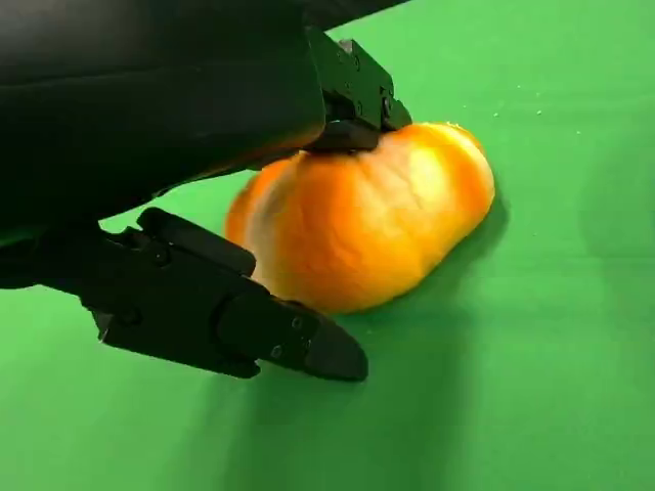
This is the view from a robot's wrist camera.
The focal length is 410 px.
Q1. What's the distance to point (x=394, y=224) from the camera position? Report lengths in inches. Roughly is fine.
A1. Looks like 5 in.

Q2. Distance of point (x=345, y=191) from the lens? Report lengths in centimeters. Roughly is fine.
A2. Depth: 13 cm.

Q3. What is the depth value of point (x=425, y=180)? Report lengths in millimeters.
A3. Approximately 135 mm.

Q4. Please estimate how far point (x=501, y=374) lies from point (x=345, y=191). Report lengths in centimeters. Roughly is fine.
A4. Roughly 7 cm.

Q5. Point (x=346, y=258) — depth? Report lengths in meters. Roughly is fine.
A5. Looks like 0.13 m.

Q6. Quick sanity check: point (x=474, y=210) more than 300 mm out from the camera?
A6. Nope

